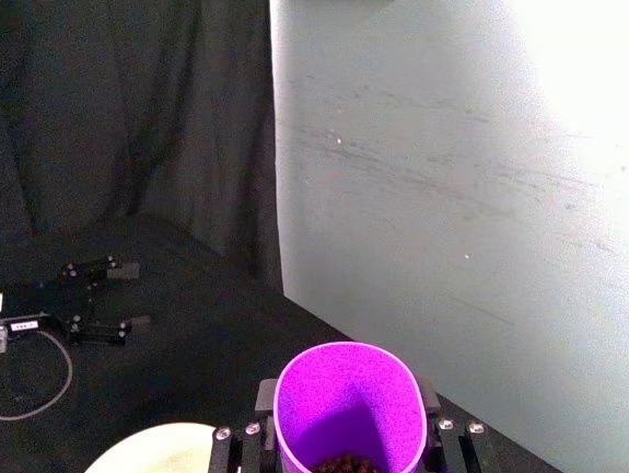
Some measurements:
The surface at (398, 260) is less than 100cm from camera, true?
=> Yes.
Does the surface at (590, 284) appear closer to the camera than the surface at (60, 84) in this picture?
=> Yes.
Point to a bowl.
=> (147, 461)
